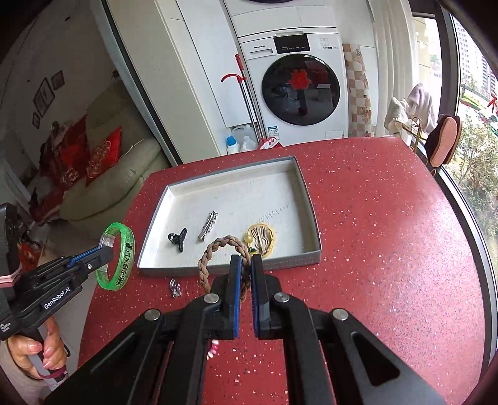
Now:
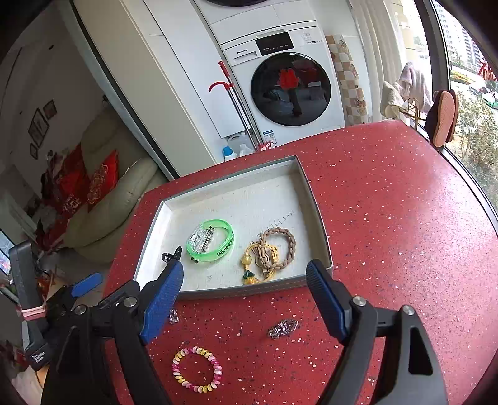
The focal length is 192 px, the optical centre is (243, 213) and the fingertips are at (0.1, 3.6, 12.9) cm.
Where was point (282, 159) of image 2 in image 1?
[283, 158]
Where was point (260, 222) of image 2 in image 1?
[259, 211]
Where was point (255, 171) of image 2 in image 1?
[257, 166]
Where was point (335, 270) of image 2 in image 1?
[322, 262]
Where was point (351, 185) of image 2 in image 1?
[346, 192]
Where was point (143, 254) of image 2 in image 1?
[149, 233]
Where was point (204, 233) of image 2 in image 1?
[207, 217]
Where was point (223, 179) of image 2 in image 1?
[227, 171]
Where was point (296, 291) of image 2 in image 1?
[288, 272]
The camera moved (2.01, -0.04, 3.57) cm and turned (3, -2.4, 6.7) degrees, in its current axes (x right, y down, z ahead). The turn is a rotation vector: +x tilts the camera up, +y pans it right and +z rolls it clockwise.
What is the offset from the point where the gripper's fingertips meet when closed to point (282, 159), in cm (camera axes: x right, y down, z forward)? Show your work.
Match in image 1: (283, 158)
Lens distortion: small
Corrected for the turn = (283, 158) rotated by (-3, 2.4, -6.7) degrees = (285, 164)
Parallax in y = 164 - 159 = 5 px, too small to triangulate
Depth ≈ 32.0 cm
Right of the camera ≈ 6.7 cm
Down from the camera ≈ -9.3 cm
Offset = (right, down, depth) - fingertips = (6.7, -9.3, 32.0) - (0.1, 3.6, 12.9) = (6.6, -12.9, 19.1) cm
Between the fingers? no
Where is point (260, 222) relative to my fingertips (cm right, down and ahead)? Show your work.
Match in image 1: (259, 211)
Lens distortion: too large to triangulate
Depth ≈ 28.7 cm
Right of the camera ≈ 2.6 cm
Down from the camera ≈ 1.5 cm
Offset = (right, down, depth) - fingertips = (2.6, 1.5, 28.7) - (0.1, 3.6, 12.9) = (2.5, -2.1, 15.8) cm
Between the fingers? no
